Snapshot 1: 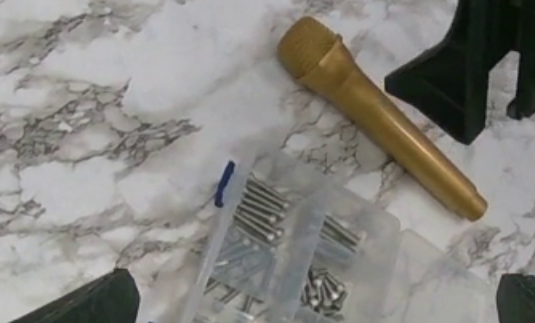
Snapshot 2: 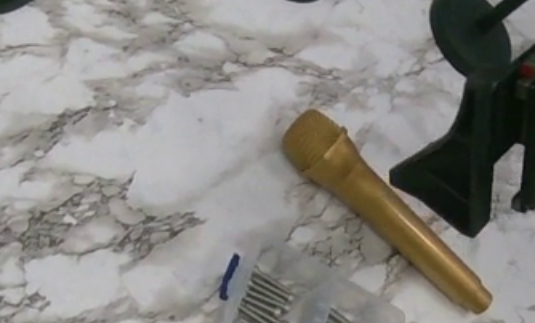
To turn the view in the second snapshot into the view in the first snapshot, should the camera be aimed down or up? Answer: down
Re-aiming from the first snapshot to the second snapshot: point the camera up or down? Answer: up
